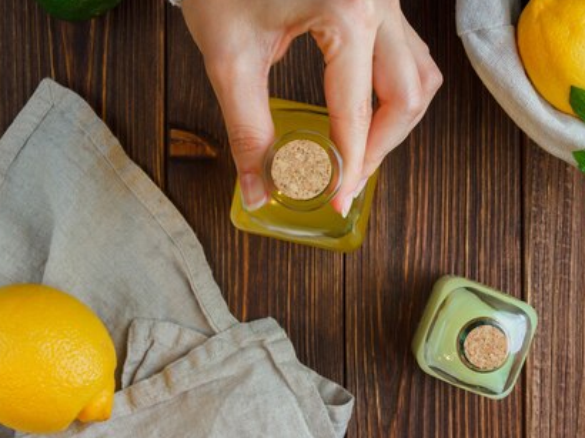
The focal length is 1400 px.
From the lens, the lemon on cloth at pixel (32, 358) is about 63.4 centimetres away.
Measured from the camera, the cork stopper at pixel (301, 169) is 59.5 centimetres away.
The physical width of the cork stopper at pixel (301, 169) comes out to 2.6 centimetres.
